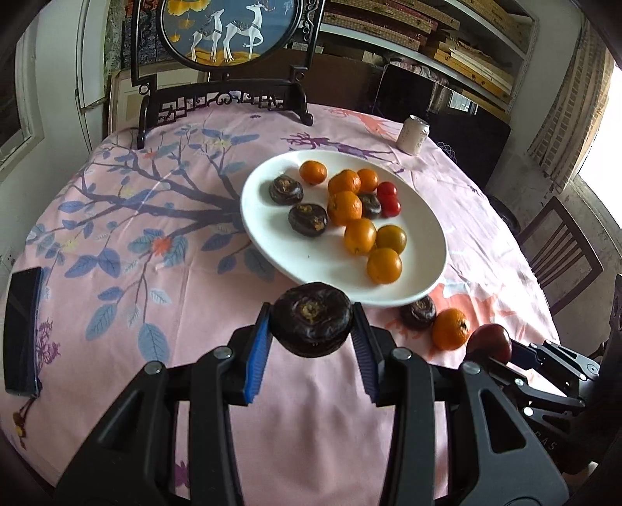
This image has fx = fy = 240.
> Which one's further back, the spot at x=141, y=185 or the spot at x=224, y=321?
The spot at x=141, y=185 sits farther back.
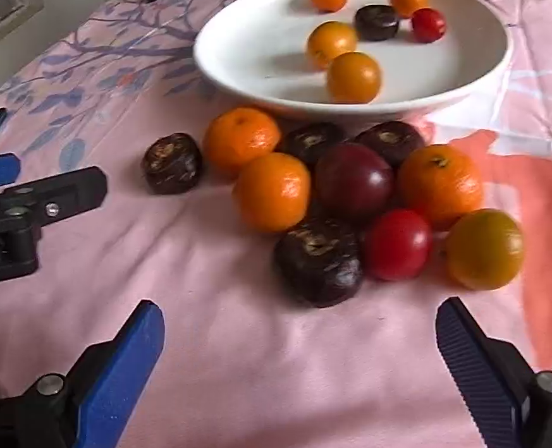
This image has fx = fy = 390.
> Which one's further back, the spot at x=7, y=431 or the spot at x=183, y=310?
The spot at x=183, y=310 sits farther back.
